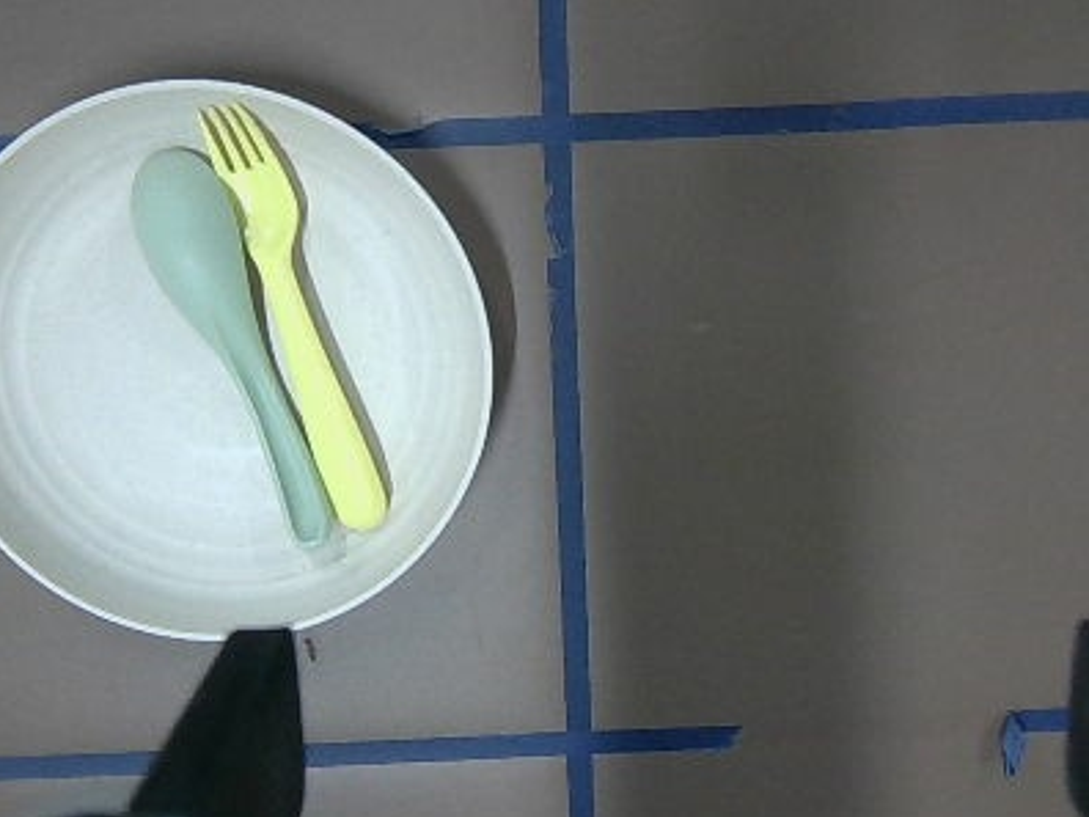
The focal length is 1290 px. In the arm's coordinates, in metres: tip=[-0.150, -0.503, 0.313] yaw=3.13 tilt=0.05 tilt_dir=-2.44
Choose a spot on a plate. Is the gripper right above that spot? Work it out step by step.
Plate: pixel (92, 433)
Where the gripper would land: (609, 303)
Error right in the picture ≈ -0.188 m
Error up in the picture ≈ -0.044 m
Picture right, in the arm's axes = (cos(yaw), sin(yaw)) = (cos(3.13), sin(3.13)) = (-1.000, 0.012)
Picture up, in the arm's axes = (-sin(yaw), cos(yaw)) = (-0.012, -1.000)
Move = error right × picture right + error up × picture up = -0.188 × (-1.000, 0.012) + (-0.044) × (-0.012, -1.000) = (0.189, 0.042) m
Target = tip + move = (-0.150, -0.503) + (0.189, 0.042) = (0.039, -0.461) m
Length of the move = √(0.189² + 0.042²) = 0.194 m
Lined up (within 0.02 m)? 0.194 ≥ 0.02, so no
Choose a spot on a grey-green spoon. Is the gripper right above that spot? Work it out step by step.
Grey-green spoon: pixel (185, 213)
Where the gripper would land: (609, 303)
Error right in the picture ≈ -0.143 m
Error up in the picture ≈ 0.035 m
Picture right, in the arm's axes = (cos(yaw), sin(yaw)) = (cos(3.13), sin(3.13)) = (-1.000, 0.012)
Picture up, in the arm's axes = (-sin(yaw), cos(yaw)) = (-0.012, -1.000)
Move = error right × picture right + error up × picture up = -0.143 × (-1.000, 0.012) + 0.035 × (-0.012, -1.000) = (0.143, -0.037) m
Target = tip + move = (-0.150, -0.503) + (0.143, -0.037) = (-0.007, -0.540) m
Length of the move = √(0.143² + (-0.037)²) = 0.148 m
Lined up (within 0.02 m)? 0.148 ≥ 0.02, so no
